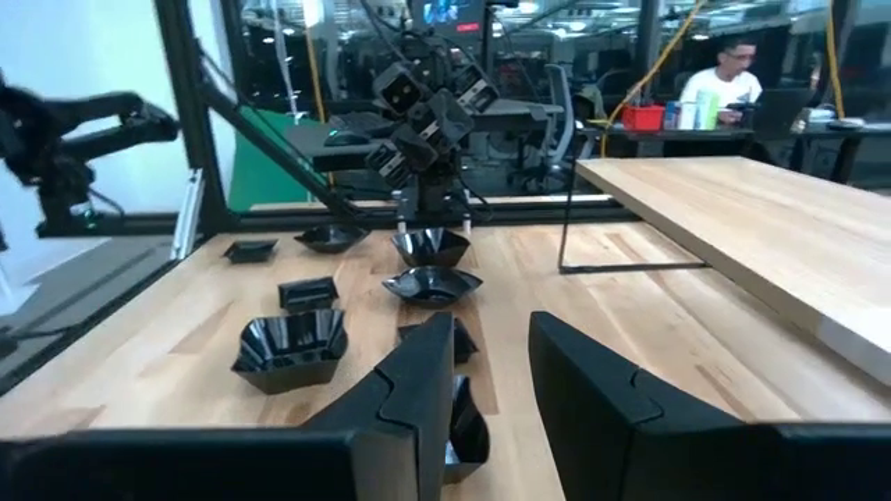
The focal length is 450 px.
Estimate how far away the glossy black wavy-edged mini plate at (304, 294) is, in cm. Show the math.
Physical size ≈ 6.3 cm
Edge pixels: (278, 300), (336, 291)
Size in the image = √((336 − 278)² + (300 − 291)²) = 59 px
Distance = focal length × physical size / size in the image = 450 × 6.3 / 59 = 48.1 cm
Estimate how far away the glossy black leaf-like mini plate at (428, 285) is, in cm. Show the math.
Physical size ≈ 10.0 cm
Edge pixels: (383, 281), (470, 291)
Size in the image = √((470 − 383)² + (291 − 281)²) = 88 px
Distance = focal length × physical size / size in the image = 450 × 10.0 / 88 = 51.1 cm
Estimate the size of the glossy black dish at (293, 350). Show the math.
Physical size ≈ 8.6 cm
Edge pixels: (237, 359), (346, 346)
Size in the image = √((346 − 237)² + (359 − 346)²) = 110 px
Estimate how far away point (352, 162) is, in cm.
115.6
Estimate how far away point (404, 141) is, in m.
0.551
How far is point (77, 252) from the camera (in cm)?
65.9
